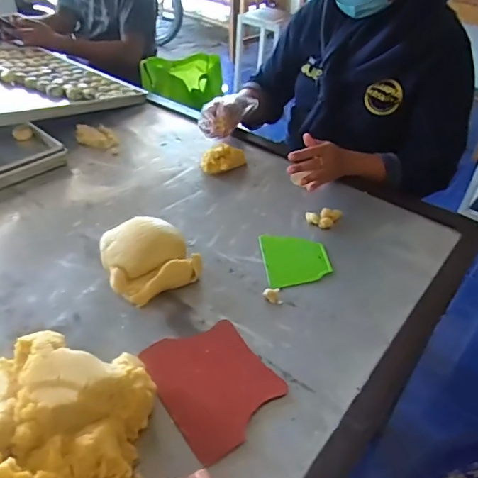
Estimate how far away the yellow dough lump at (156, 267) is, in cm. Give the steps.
Edges: (114, 292), (198, 254)
Physical size ≈ 14.0 cm
Size in the image = √((198 - 114)² + (292 - 254)²) = 92 px
Focal length ≈ 450 px
Depth = focal length · physical size / size in the image = 450 · 14.0 / 92 = 68.5 cm
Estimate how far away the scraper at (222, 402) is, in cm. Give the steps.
Edges: (166, 338), (238, 446)
Physical size ≈ 16.1 cm
Size in the image = √((238 - 166)² + (446 - 338)²) = 130 px
Depth = focal length · physical size / size in the image = 450 · 16.1 / 130 = 55.7 cm
